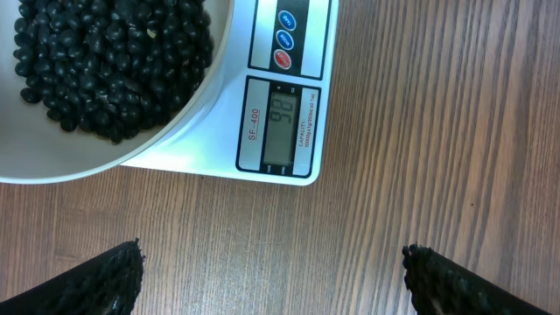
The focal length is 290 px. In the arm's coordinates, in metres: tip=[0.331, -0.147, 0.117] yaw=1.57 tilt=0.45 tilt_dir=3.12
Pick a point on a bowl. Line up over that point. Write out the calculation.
Bowl: at (47, 156)
Spot straight below the gripper: (277, 201)
Error right in the picture ~ -0.121 m
Error up in the picture ~ 0.033 m
Picture right, in the arm's axes = (cos(yaw), sin(yaw)) = (cos(1.57), sin(1.57)) = (0.001, 1.000)
Picture up, in the arm's axes = (-sin(yaw), cos(yaw)) = (-1.000, 0.001)
Move = error right * picture right + error up * picture up = -0.121 * (0.001, 1.000) + 0.033 * (-1.000, 0.001) = (-0.033, -0.121) m
Target = tip + move = (0.331, -0.147) + (-0.033, -0.121) = (0.298, -0.268) m
Length of the move = sqrt((-0.033)**2 + (-0.121)**2) = 0.125 m
Lined up to begin with (within 0.02 m)? 0.125 >= 0.02, so no
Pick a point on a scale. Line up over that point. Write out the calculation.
Scale: at (254, 140)
Spot straight below the gripper: (277, 201)
Error right in the picture ~ -0.016 m
Error up in the picture ~ 0.046 m
Picture right, in the arm's axes = (cos(yaw), sin(yaw)) = (cos(1.57), sin(1.57)) = (0.001, 1.000)
Picture up, in the arm's axes = (-sin(yaw), cos(yaw)) = (-1.000, 0.001)
Move = error right * picture right + error up * picture up = -0.016 * (0.001, 1.000) + 0.046 * (-1.000, 0.001) = (-0.046, -0.016) m
Target = tip + move = (0.331, -0.147) + (-0.046, -0.016) = (0.285, -0.163) m
Length of the move = sqrt((-0.046)**2 + (-0.016)**2) = 0.049 m
Lined up to begin with (within 0.02 m)? 0.049 >= 0.02, so no
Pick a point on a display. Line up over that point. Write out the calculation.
Display: at (278, 148)
Spot straight below the gripper: (277, 201)
Error right in the picture ~ 0.001 m
Error up in the picture ~ 0.040 m
Picture right, in the arm's axes = (cos(yaw), sin(yaw)) = (cos(1.57), sin(1.57)) = (0.001, 1.000)
Picture up, in the arm's axes = (-sin(yaw), cos(yaw)) = (-1.000, 0.001)
Move = error right * picture right + error up * picture up = 0.001 * (0.001, 1.000) + 0.040 * (-1.000, 0.001) = (-0.040, 0.001) m
Target = tip + move = (0.331, -0.147) + (-0.040, 0.001) = (0.291, -0.146) m
Length of the move = sqrt((-0.040)**2 + 0.001**2) = 0.040 m
Lined up to begin with (within 0.02 m)? 0.040 >= 0.02, so no
